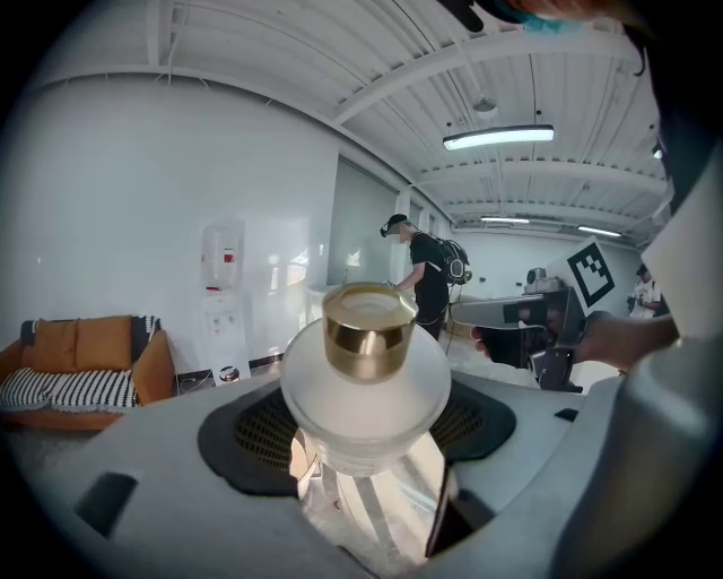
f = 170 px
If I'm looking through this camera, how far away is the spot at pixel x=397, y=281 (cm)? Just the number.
320
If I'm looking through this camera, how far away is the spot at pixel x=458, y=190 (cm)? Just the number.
305
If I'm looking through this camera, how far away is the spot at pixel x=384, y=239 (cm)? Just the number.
292
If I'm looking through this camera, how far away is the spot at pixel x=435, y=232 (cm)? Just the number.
427
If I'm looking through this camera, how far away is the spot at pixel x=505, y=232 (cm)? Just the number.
379
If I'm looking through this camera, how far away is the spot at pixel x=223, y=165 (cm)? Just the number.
103
